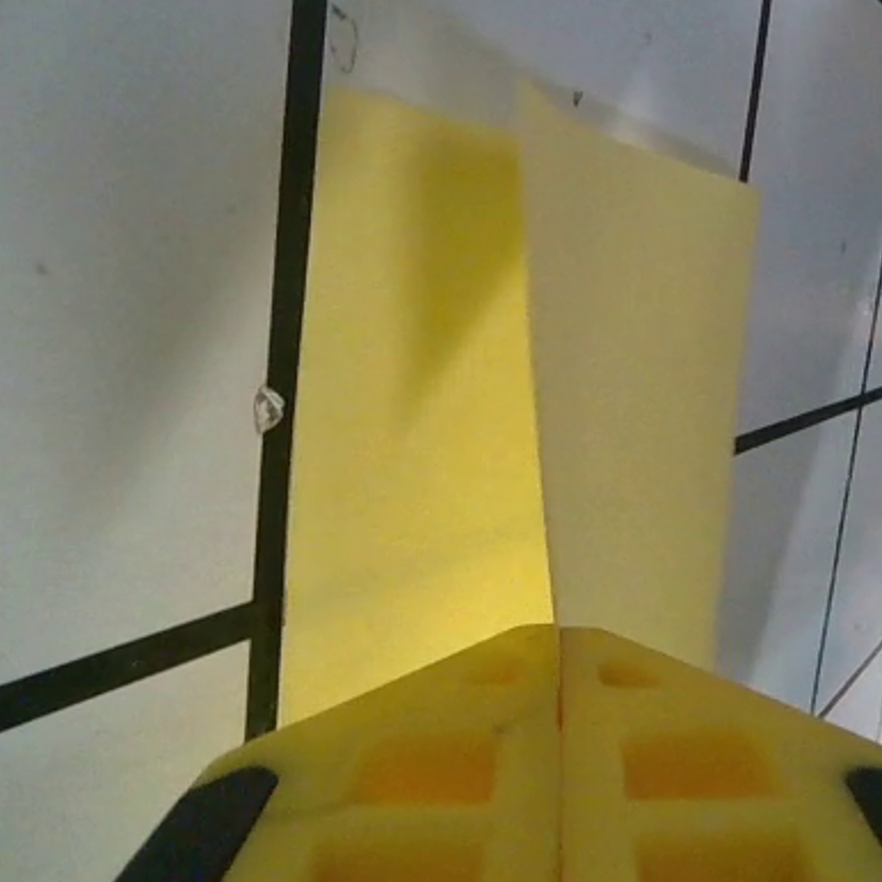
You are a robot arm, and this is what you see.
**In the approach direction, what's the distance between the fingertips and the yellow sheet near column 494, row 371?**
Approximately 3.1 cm.

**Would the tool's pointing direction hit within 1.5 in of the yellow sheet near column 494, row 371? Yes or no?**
Yes

